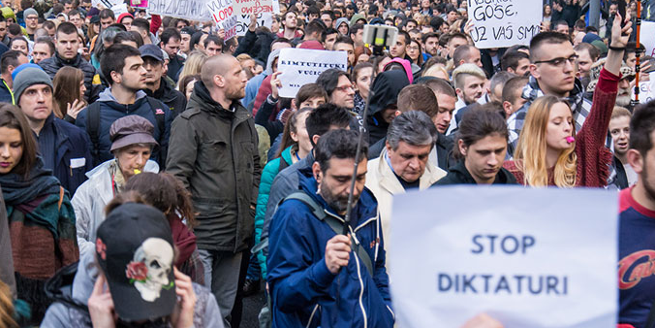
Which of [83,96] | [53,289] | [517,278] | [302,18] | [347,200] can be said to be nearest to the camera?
[517,278]

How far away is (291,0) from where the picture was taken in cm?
3084

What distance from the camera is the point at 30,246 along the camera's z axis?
189 inches

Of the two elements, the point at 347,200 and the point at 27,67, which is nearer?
the point at 347,200

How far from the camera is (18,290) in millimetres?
4662

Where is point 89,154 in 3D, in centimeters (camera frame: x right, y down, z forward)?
(-166, -6, 687)

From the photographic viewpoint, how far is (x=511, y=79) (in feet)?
25.6

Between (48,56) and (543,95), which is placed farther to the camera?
(48,56)

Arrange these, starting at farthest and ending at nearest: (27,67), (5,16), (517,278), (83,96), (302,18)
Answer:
(302,18)
(5,16)
(83,96)
(27,67)
(517,278)

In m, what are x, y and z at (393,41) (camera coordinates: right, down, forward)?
(0.34, -0.62, 4.99)

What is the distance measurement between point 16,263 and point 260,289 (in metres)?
4.15

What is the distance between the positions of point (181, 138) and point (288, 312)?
224 centimetres

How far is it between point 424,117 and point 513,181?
2.17 feet

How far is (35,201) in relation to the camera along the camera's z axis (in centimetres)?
484

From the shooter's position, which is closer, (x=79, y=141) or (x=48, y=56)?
(x=79, y=141)

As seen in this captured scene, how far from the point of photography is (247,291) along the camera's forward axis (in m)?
8.57

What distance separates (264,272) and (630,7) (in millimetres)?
14224

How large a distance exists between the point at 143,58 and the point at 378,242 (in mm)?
4650

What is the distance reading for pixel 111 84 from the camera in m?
7.62

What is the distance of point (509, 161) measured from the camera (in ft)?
18.4

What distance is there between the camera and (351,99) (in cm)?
781

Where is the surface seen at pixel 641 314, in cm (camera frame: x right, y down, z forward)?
(121, 58, 377)

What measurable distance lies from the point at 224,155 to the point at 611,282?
4404 millimetres
